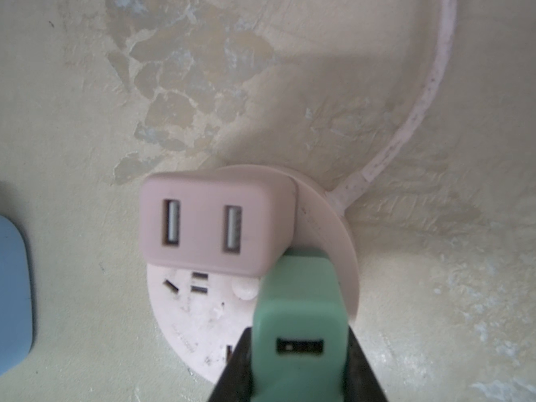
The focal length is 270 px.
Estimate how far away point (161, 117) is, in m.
0.154
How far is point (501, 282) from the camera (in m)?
0.133
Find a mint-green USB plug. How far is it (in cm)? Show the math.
Location: (301, 318)
Opposite edges: (251, 343), (347, 344)
Span in pixels = √((347 − 251)² + (344 − 343)²) = 96 px
Actual span ≈ 2.5 cm
Distance = focal length × actual span ÷ span in pixels = 270 × 2.5 ÷ 96 = 7.0 cm
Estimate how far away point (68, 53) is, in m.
0.161
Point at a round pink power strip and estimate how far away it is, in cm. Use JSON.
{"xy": [202, 304], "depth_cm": 12.7}
